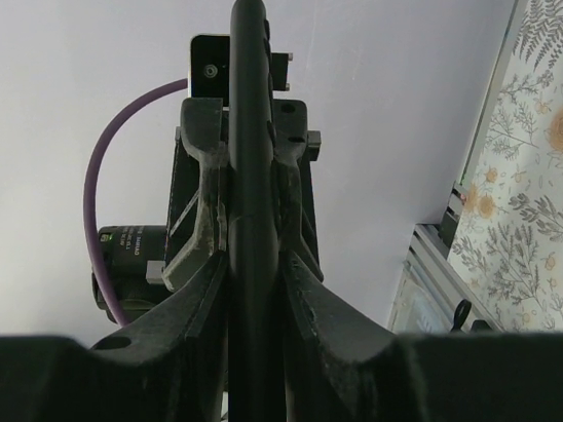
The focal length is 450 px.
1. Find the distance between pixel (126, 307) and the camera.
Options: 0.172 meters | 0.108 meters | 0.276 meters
0.276 meters
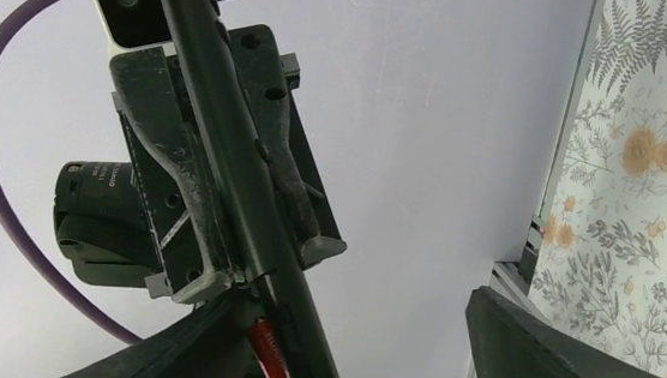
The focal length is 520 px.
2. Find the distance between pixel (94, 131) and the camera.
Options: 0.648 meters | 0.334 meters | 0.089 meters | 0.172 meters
0.648 meters
